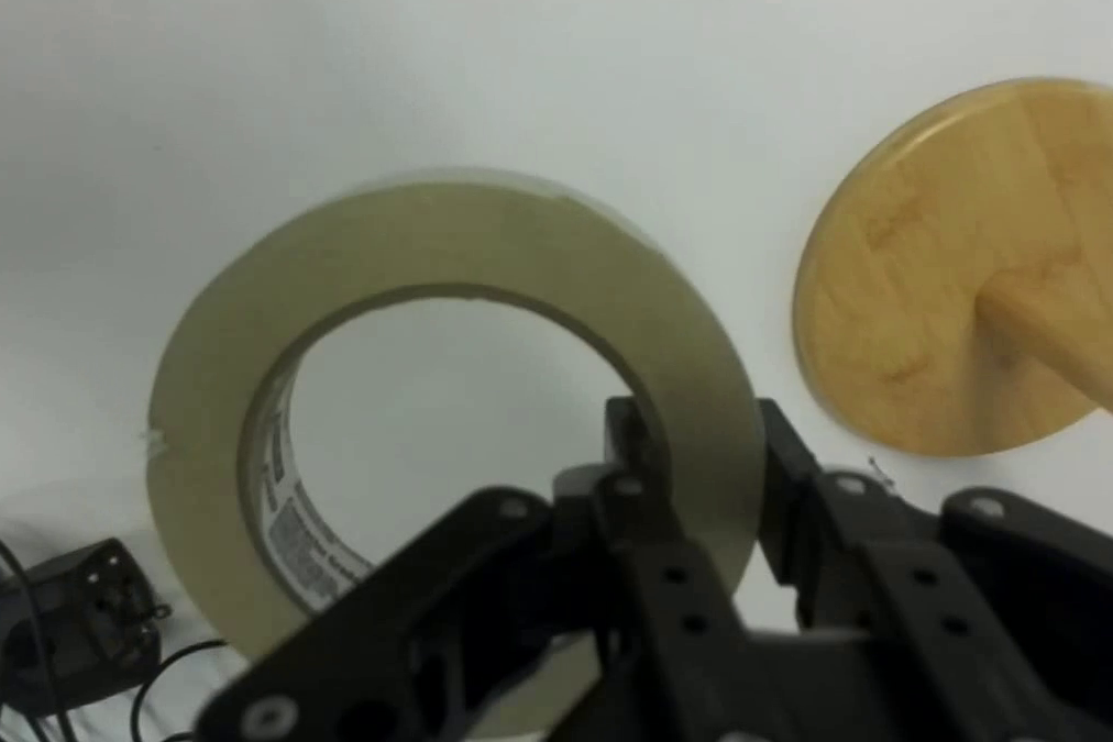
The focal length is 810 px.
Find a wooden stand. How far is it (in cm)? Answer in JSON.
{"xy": [1002, 265], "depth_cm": 32.3}
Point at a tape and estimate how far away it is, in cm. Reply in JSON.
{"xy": [400, 243], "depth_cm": 13.0}
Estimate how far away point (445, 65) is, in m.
0.289
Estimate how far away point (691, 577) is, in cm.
9.7
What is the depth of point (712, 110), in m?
0.302
